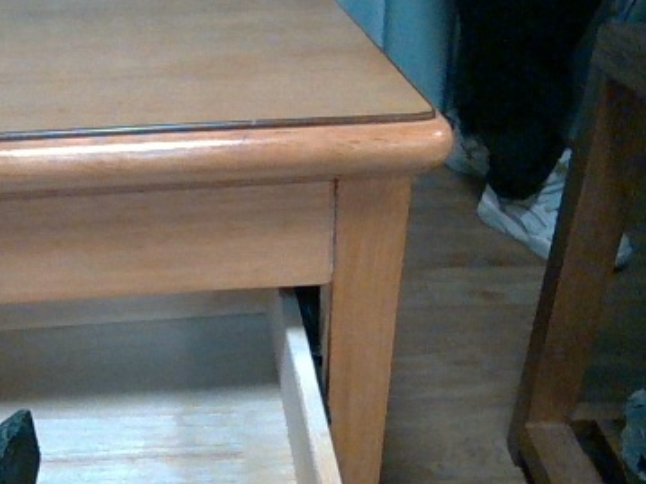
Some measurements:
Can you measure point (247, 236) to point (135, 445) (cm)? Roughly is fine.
15 cm or so.
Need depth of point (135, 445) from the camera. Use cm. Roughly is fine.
The camera is 41 cm from point (135, 445).
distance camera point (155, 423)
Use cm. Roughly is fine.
I'd say 42 cm.
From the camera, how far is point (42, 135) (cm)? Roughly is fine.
Estimated at 31 cm.
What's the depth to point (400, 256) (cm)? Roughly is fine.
Roughly 37 cm from the viewpoint.
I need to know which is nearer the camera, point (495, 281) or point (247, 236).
Closer: point (247, 236)
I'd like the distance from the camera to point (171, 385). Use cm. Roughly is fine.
The depth is 45 cm.
